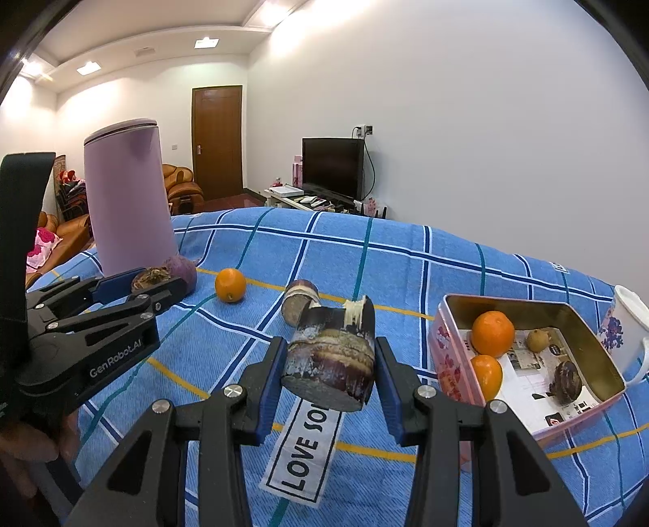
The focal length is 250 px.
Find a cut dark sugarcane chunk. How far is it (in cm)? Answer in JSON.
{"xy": [329, 359], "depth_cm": 9.1}
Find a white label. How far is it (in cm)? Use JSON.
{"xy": [298, 465], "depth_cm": 12.1}
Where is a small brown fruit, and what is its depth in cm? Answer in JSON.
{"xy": [537, 341], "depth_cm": 19.1}
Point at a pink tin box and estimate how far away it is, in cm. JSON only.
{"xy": [449, 343], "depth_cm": 17.7}
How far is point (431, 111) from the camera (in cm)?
111.5
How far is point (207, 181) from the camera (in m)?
3.750
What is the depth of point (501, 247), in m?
1.040
